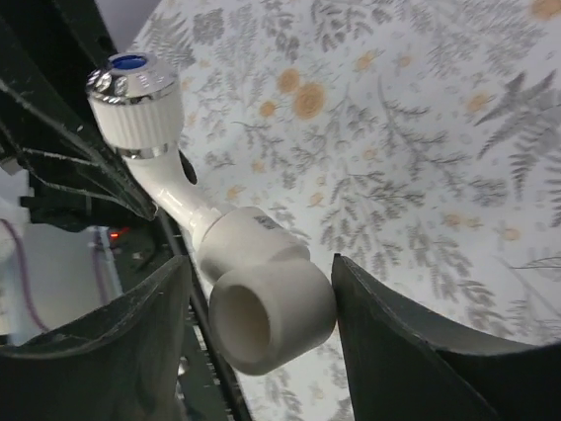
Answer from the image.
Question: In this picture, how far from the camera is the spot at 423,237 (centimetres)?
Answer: Looks like 32.6 cm.

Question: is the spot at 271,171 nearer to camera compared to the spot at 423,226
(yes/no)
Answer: no

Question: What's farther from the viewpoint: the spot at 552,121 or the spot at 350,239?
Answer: I think the spot at 350,239.

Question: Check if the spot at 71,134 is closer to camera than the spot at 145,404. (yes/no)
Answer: no

